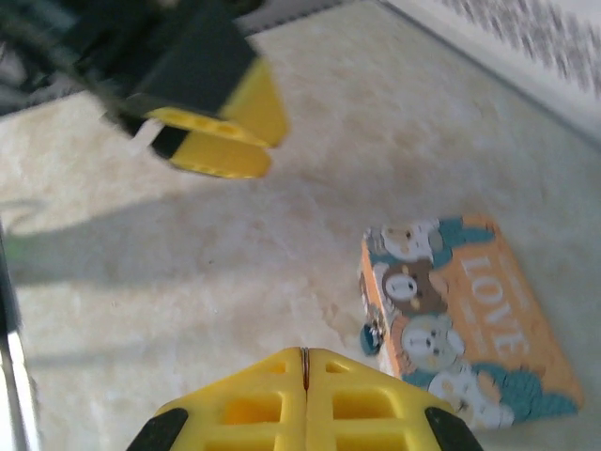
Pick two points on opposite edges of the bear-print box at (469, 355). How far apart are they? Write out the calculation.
True size ≈ 17.3 cm
Edge pixels: (403, 224), (505, 426)
Size in pixels = √((505 − 403)² + (426 − 224)²) = 226 px
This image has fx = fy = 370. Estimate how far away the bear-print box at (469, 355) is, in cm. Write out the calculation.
Distance = focal length × true size / size in pixels = 370 × 17.3 / 226 = 28.3 cm
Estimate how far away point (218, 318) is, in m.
0.372
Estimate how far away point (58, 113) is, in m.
0.546
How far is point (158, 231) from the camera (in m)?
0.430
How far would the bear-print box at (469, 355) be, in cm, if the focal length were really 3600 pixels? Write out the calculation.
Distance = focal length × true size / size in pixels = 3600 × 17.3 / 226 = 275.6 cm
